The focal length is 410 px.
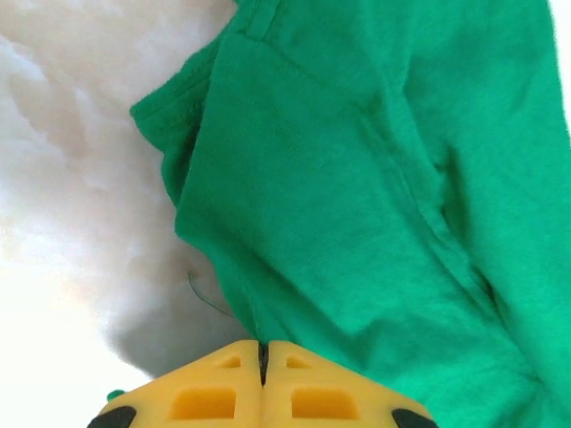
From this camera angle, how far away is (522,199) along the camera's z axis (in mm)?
176

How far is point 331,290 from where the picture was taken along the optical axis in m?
0.15

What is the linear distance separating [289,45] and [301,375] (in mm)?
99

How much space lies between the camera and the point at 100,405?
0.14 m

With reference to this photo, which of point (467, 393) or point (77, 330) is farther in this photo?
point (467, 393)

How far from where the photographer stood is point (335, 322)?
14.7cm

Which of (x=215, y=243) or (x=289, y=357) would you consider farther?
(x=215, y=243)

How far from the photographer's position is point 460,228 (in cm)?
17.3

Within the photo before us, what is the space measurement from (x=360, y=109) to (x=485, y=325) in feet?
0.36

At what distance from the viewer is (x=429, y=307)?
0.17 metres

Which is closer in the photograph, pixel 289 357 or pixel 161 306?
pixel 289 357

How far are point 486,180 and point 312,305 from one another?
88 millimetres

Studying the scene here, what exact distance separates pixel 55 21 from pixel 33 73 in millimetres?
17

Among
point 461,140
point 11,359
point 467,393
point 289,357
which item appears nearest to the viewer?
point 289,357

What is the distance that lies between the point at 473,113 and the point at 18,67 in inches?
6.26

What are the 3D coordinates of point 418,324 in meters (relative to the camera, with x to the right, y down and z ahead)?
(0.052, 0.044, 0.166)

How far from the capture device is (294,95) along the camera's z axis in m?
0.13

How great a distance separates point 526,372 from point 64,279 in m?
0.20

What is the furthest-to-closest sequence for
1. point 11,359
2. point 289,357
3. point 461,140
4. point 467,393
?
1. point 467,393
2. point 461,140
3. point 11,359
4. point 289,357

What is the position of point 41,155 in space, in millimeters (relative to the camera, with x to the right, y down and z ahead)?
(-75, -18, 122)

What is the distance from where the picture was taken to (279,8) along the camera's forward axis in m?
0.13

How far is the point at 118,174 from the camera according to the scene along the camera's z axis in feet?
0.43

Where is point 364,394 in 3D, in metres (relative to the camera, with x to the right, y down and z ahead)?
(0.013, 0.031, 0.070)
